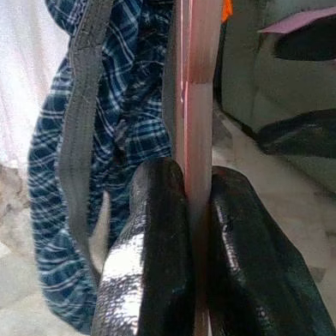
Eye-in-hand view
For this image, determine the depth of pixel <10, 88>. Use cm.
84.0 centimetres

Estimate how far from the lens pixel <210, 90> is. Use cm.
7.2 centimetres

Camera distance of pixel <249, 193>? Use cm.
7.5 centimetres

